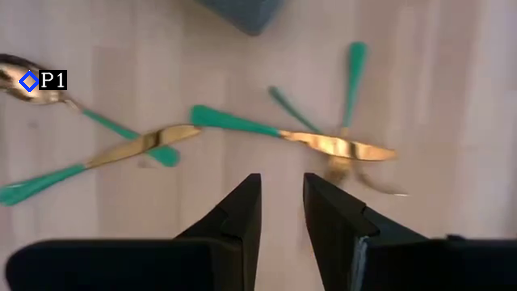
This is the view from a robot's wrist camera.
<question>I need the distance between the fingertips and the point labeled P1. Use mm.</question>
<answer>302mm.</answer>
